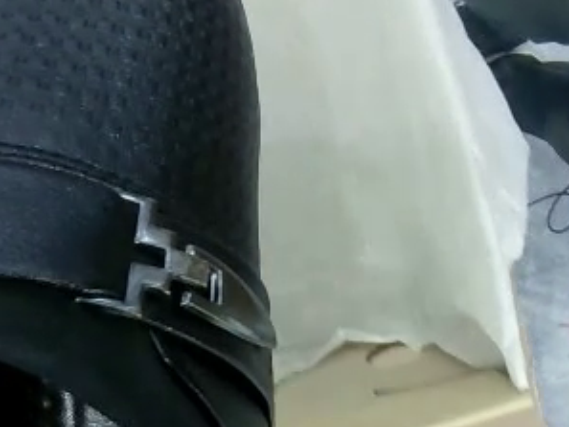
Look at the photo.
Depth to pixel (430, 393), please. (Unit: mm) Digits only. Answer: 268
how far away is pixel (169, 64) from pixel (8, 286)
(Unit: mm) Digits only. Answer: 54
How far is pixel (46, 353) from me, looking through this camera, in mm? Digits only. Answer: 89
